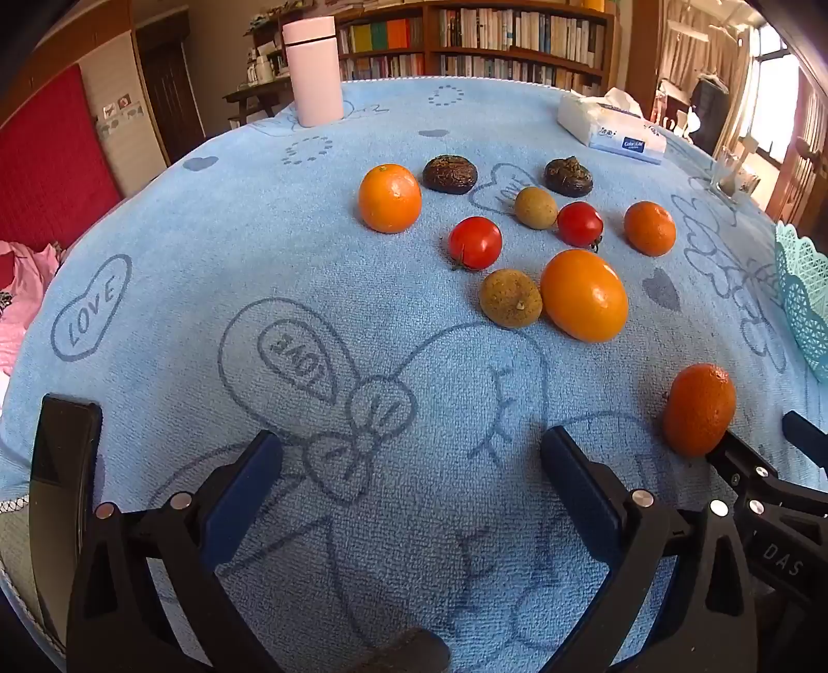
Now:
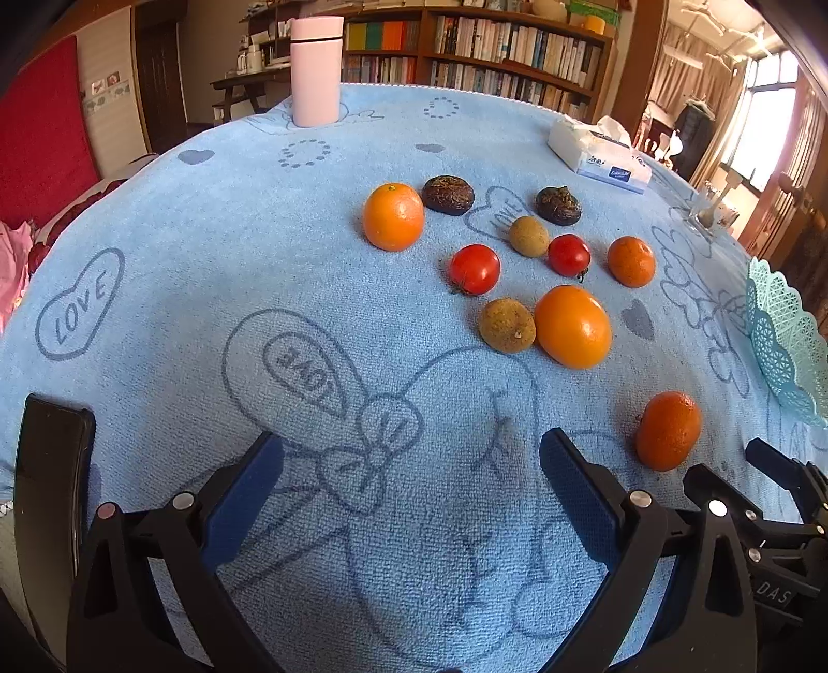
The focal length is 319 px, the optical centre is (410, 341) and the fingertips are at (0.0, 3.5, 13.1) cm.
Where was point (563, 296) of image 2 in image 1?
[570, 261]
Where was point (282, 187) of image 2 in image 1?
[284, 184]
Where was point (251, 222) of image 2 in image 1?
[253, 219]
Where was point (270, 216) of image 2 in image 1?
[272, 211]
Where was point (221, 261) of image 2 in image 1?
[222, 258]
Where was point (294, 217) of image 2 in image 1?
[294, 210]
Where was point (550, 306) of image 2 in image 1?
[556, 274]
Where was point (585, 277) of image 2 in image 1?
[600, 246]
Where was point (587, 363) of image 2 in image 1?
[603, 335]
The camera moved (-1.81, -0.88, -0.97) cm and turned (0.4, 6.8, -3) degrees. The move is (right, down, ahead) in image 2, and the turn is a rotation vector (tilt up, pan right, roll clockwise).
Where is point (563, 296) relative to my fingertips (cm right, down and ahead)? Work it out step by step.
In image 1: (570, 261)
Lens distortion: large, but it has little effect on this depth
Corrected for the turn = (570, 261) rotated by (-0.4, -6.8, 3) degrees = (529, 274)
Parallax in x = 529 − 563 = -34 px
Pixels from centre = 529 − 410 = 119 px
Depth = (focal length × move right − pixels from centre × move ahead) / parallax = (319 × (-1.81) − 119 × (-0.97)) / (-34) = (-577.39 − (-115.43)) / (-34) = -461.96 / (-34) = 13.6 cm
Right of the camera ≈ 7.1 cm
Down from the camera ≈ -2.1 cm
From the fingertips = (right, down, depth) − fingertips = (7.1, -2.1, 13.6) − (0.0, 3.5, 13.1) = (7.1, -5.6, 0.5) cm
Between the fingers? no
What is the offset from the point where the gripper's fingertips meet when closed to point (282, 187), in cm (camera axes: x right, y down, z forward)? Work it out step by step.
In image 1: (284, 184)
Lens distortion: large, but it has little effect on this depth
Corrected for the turn = (284, 184) rotated by (-0.4, -6.8, 3) degrees = (247, 171)
Parallax in x = 247 − 282 = -35 px
Pixels from centre = 247 − 410 = -163 px
Depth = (focal length × move right − pixels from centre × move ahead) / parallax = (319 × (-1.81) − (-163) × (-0.97)) / (-35) = (-577.39 − 158.11) / (-35) = -735.5 / (-35) = 21.0 cm
Right of the camera ≈ -9.8 cm
Down from the camera ≈ -11.8 cm
From the fingertips = (right, down, depth) − fingertips = (-9.8, -11.8, 21.0) − (0.0, 3.5, 13.1) = (-9.8, -15.3, 7.9) cm
Between the fingers? no
